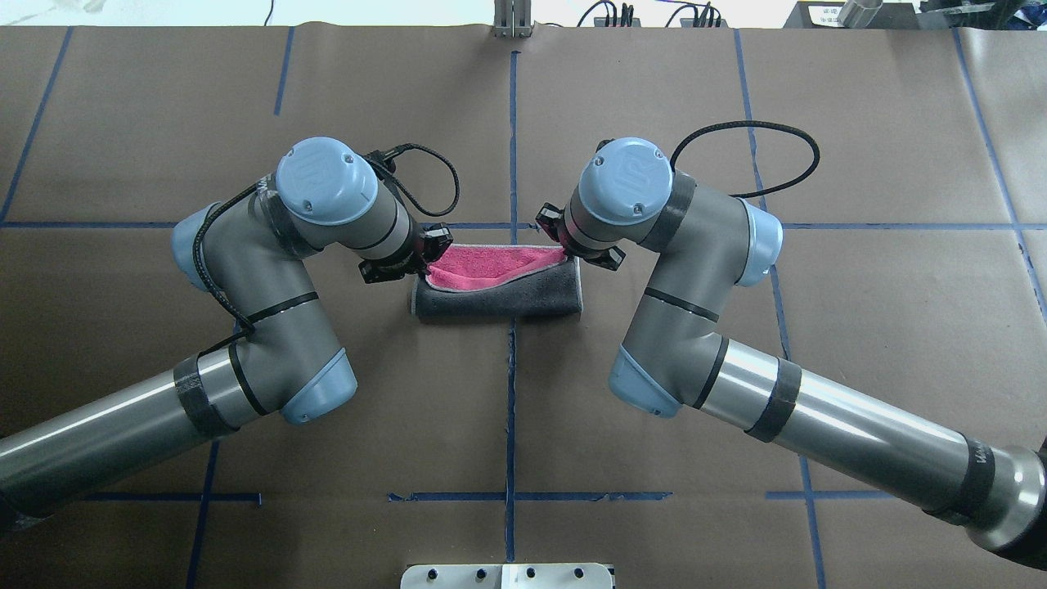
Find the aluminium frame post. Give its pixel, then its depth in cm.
(512, 18), 99.2 cm
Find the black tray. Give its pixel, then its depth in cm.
(815, 13), 110.2 cm
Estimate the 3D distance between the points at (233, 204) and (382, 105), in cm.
51.7
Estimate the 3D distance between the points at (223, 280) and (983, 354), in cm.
99.3
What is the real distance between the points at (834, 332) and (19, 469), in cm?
94.1
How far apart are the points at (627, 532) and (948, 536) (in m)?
0.418
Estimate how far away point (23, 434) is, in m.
0.480
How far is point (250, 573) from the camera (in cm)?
71.6
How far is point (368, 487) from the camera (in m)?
0.758
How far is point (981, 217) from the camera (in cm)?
90.4
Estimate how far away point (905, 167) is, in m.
0.939
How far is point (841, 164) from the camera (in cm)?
94.1
